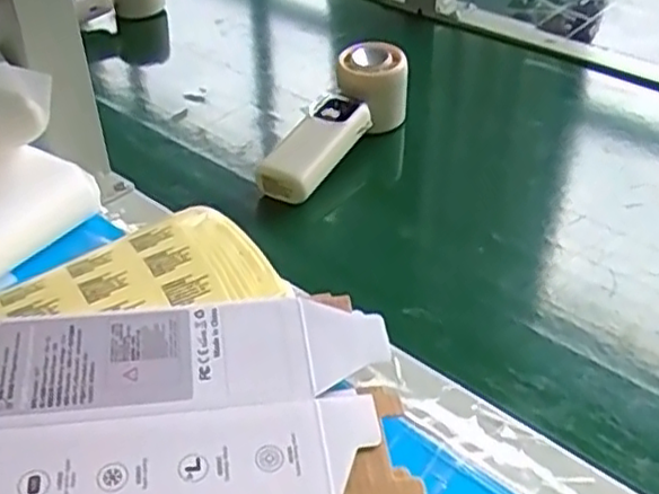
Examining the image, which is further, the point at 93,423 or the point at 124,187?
the point at 124,187

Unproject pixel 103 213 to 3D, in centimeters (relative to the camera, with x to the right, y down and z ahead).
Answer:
(-15.0, -2.2, 50.2)

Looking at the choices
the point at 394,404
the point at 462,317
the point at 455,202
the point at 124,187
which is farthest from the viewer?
the point at 455,202

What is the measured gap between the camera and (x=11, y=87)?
446 mm

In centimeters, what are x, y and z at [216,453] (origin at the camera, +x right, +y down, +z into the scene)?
(-5.0, 9.1, 33.3)

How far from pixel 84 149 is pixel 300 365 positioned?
0.788 ft

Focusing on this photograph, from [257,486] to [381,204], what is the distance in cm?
31.6

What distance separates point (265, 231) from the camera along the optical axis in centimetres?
56.6

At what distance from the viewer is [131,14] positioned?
850mm

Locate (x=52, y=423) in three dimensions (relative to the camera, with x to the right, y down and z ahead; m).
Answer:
(-0.124, 0.079, 0.339)

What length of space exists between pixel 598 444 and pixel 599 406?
27mm

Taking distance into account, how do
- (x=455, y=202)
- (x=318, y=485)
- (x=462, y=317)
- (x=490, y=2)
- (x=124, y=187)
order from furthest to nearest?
(x=455, y=202) > (x=490, y=2) > (x=462, y=317) > (x=124, y=187) > (x=318, y=485)

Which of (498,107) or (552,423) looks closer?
(552,423)

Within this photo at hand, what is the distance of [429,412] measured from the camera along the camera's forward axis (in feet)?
1.251

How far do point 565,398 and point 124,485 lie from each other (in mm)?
227

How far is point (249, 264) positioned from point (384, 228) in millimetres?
190

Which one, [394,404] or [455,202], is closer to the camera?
[394,404]

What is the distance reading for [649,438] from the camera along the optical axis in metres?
0.378

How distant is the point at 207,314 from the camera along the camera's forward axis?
382 mm

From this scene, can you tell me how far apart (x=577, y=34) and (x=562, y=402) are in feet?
1.590

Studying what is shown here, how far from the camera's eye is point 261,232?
0.570 meters

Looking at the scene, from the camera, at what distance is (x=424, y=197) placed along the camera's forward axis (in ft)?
3.115

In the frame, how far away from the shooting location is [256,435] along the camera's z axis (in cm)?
34.0
